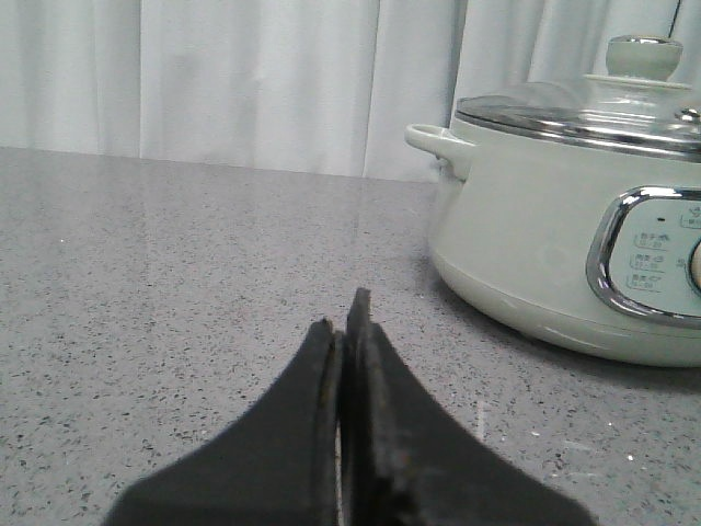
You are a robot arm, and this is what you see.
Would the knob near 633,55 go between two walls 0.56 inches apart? nope
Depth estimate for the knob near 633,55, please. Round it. Roughly 14 inches from the viewpoint.
